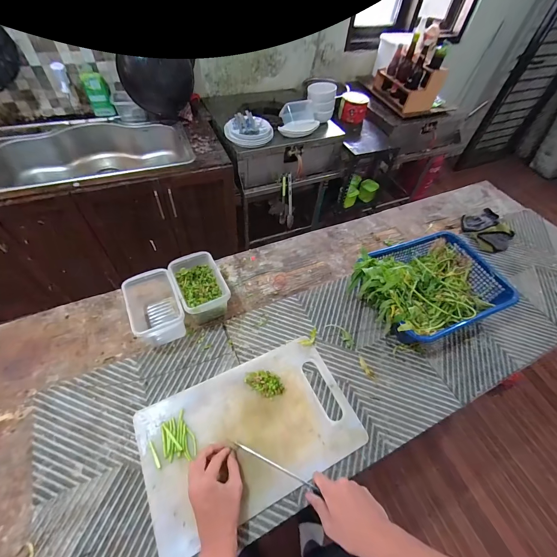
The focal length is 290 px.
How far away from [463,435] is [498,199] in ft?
3.897

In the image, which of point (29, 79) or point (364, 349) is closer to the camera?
point (364, 349)

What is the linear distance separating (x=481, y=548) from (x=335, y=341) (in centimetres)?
136.6

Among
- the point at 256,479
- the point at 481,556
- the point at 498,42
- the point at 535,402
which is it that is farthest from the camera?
the point at 498,42

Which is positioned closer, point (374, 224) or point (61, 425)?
point (61, 425)

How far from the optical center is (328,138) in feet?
4.724

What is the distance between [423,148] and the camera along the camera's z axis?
1.735 m

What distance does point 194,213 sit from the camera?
140.0cm

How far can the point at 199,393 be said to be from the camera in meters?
0.591

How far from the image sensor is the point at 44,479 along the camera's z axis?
494 millimetres

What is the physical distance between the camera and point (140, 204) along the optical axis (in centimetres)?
126.7

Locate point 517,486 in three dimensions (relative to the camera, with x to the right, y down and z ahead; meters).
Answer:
(1.146, 0.999, 1.371)

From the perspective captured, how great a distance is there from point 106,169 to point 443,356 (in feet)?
5.617

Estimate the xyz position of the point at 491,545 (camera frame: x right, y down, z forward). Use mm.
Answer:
(924, 1158, 1238)

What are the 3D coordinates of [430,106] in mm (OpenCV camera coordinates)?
(800, -905, 1503)

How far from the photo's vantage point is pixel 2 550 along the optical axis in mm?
451

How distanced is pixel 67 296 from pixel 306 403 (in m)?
1.422

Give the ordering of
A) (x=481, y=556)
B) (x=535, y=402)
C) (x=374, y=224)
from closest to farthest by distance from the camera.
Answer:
(x=374, y=224) < (x=481, y=556) < (x=535, y=402)

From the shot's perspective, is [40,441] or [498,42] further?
[498,42]

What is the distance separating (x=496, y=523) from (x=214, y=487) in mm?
1567

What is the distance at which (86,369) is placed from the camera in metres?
0.612

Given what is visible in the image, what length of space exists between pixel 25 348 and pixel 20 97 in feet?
4.388

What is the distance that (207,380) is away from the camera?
0.608 metres
